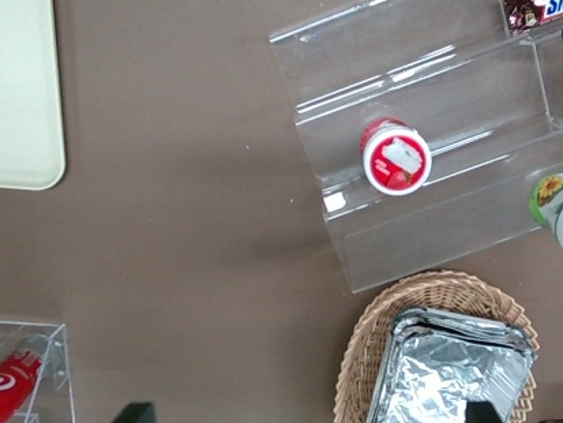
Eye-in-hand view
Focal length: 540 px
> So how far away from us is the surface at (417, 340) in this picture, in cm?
Somewhere near 55.4 centimetres.
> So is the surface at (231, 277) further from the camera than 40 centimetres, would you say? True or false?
True
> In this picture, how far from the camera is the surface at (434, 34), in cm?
Depth: 54.1 centimetres.
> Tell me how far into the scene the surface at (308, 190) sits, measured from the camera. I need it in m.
Roughly 0.604 metres from the viewpoint.
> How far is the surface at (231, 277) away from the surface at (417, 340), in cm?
I'd say 22.6 centimetres.
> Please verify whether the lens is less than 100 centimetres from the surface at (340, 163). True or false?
True
